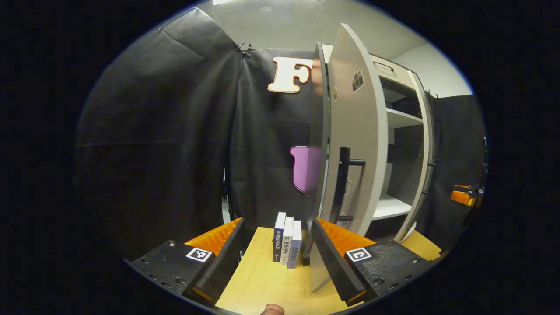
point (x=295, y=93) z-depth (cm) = 67.5
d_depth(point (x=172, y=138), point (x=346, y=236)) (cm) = 22.2
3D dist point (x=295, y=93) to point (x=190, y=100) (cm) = 53.2
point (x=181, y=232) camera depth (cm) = 32.9
